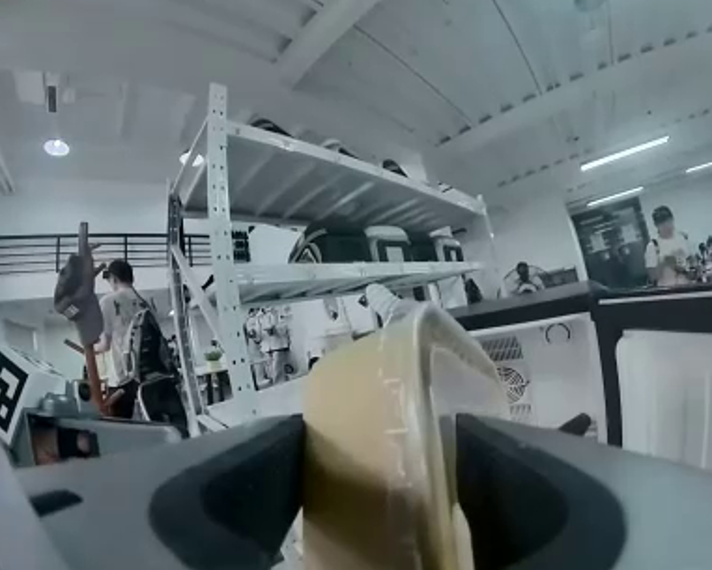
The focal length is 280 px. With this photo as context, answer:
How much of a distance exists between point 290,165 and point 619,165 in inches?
203.72

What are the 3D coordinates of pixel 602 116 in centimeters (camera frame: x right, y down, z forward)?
(275.7, -192.3, 221.1)

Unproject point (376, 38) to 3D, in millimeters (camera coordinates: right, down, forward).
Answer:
(98, -1534, 1414)

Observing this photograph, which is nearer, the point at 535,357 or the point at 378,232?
the point at 535,357

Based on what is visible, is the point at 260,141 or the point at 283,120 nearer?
the point at 260,141

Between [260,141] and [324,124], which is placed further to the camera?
[324,124]

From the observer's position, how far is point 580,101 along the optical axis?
1835 millimetres

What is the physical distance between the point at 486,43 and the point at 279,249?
525.4 centimetres

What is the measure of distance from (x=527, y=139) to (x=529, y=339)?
3.36 m

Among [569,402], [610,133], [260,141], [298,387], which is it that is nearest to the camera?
[569,402]

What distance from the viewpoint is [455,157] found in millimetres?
2873

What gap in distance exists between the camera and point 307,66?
4.487 feet

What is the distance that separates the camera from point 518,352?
512 millimetres

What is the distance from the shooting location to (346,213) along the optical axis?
158.5 centimetres

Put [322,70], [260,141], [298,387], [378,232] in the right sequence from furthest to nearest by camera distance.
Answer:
[322,70], [378,232], [298,387], [260,141]

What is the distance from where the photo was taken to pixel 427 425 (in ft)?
0.21

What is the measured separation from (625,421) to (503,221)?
516.3cm

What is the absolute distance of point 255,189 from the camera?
1.08m

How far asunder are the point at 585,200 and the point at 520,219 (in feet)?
3.86

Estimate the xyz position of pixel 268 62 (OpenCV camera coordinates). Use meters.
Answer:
(-0.570, -1.369, 1.454)

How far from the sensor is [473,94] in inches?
79.35

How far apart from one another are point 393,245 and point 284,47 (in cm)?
138.1

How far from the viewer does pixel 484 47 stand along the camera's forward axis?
59.00 inches
